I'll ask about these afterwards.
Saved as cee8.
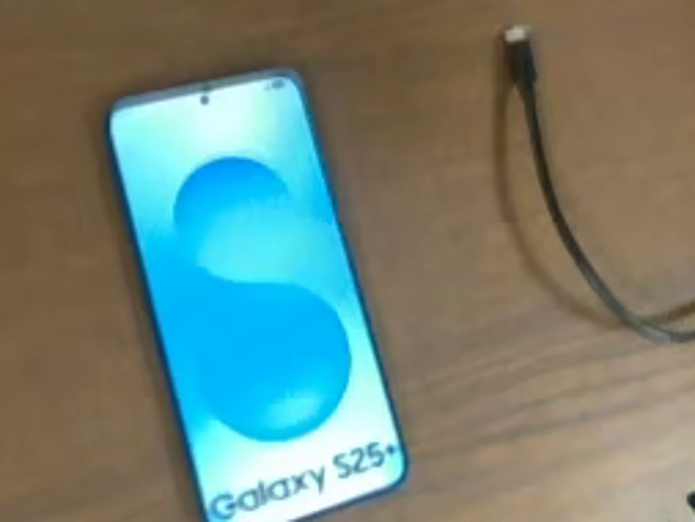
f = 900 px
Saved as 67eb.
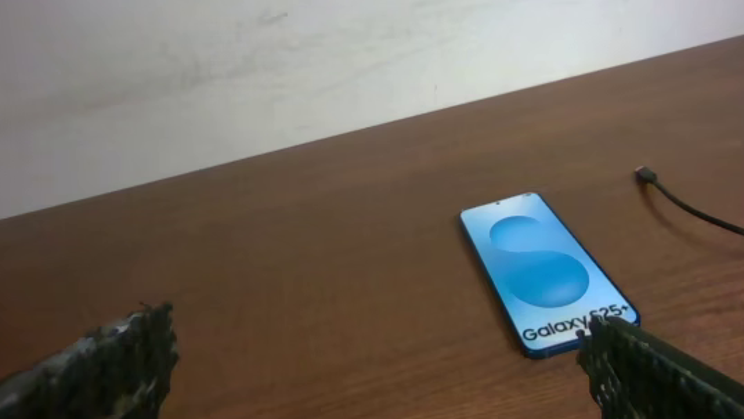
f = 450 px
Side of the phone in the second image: right.
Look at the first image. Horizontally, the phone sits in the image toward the left.
